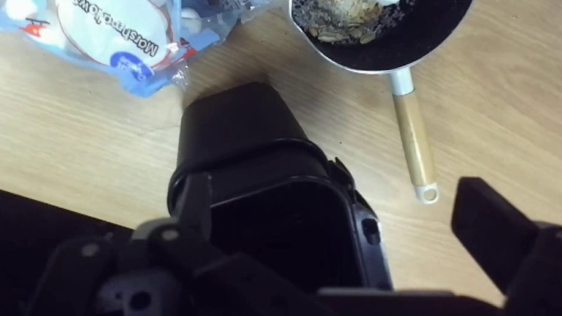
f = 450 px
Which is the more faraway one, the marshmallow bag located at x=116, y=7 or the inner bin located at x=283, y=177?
The marshmallow bag
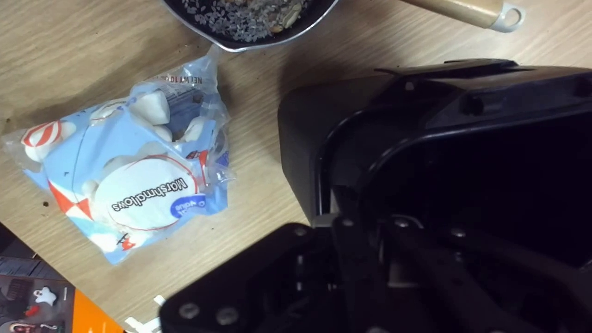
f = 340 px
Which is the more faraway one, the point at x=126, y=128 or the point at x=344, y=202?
The point at x=126, y=128
